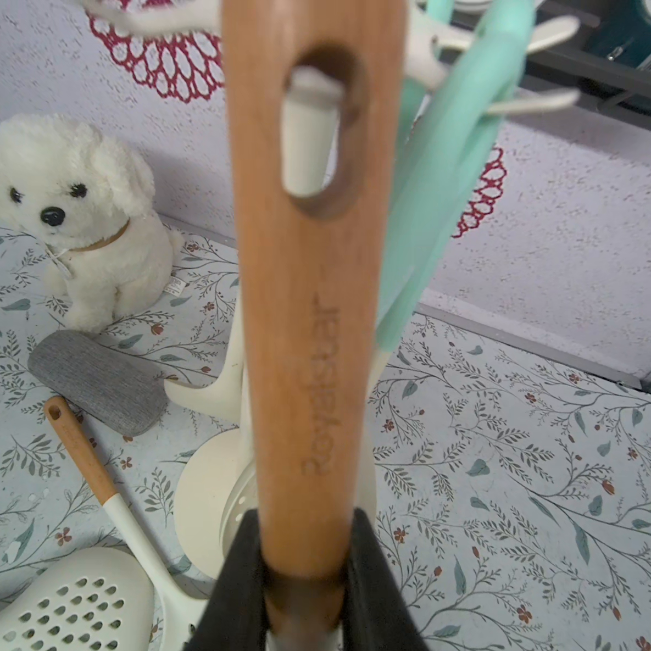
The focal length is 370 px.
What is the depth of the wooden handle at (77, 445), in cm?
38.9
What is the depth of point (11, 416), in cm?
40.1
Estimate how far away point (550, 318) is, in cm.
58.0
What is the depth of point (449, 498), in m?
0.430
